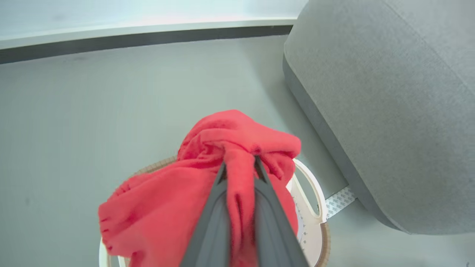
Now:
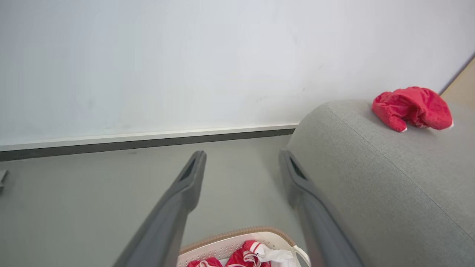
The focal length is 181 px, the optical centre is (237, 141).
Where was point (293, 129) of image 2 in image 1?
[292, 27]
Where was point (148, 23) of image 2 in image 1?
out of view
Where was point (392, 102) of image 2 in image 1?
out of view
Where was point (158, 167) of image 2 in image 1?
[118, 76]
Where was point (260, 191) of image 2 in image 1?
[249, 103]
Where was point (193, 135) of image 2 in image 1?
[159, 30]
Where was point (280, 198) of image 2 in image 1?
[273, 109]
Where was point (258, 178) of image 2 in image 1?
[248, 87]
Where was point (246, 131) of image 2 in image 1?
[232, 25]
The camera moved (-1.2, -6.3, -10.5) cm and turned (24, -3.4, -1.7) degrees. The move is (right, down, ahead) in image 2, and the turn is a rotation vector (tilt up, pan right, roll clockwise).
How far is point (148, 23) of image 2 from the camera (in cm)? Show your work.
In image 1: out of view, so can't triangulate
Estimated depth ≈ 44.1 cm
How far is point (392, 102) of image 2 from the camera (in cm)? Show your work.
In image 1: out of view, so can't triangulate
Estimated depth ≈ 42.1 cm
